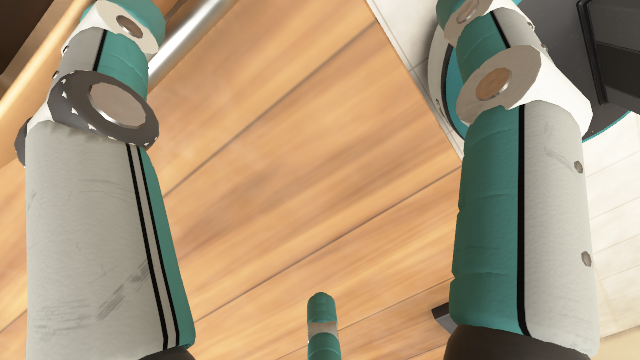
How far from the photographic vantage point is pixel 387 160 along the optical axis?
9.78 inches

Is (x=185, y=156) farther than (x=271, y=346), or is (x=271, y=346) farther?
(x=271, y=346)

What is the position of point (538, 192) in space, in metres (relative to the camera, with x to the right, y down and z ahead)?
(0.033, 0.002, 0.045)

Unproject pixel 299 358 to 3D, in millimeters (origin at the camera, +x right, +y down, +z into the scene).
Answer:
(-30, 258, 434)

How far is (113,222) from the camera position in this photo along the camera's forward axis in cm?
4.5

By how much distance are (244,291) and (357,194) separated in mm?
177

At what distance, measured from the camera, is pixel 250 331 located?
1.264 ft

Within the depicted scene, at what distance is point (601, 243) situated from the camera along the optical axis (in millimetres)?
1578

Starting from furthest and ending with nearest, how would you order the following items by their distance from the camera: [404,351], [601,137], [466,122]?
1. [601,137]
2. [404,351]
3. [466,122]

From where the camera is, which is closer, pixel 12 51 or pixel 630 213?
pixel 12 51

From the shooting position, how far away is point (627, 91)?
0.718 m

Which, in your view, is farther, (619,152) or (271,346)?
(619,152)

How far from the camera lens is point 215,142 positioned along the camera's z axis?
0.230 metres

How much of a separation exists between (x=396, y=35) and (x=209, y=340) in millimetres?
936

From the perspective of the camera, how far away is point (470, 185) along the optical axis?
0.053 meters

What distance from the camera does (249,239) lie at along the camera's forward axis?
29.1 centimetres

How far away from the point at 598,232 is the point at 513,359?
2.051 metres

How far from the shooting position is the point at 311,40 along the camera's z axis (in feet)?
0.632

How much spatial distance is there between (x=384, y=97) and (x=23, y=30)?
212 mm

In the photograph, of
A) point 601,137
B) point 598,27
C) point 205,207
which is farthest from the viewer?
point 601,137

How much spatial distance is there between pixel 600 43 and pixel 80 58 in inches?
39.11

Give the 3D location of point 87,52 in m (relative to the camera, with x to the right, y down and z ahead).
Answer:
(-0.049, -0.027, 0.064)
